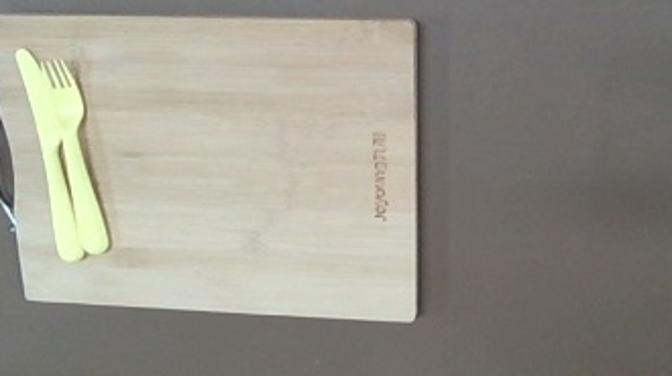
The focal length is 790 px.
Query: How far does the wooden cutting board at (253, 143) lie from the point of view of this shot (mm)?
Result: 604
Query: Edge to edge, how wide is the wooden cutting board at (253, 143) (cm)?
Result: 32.4
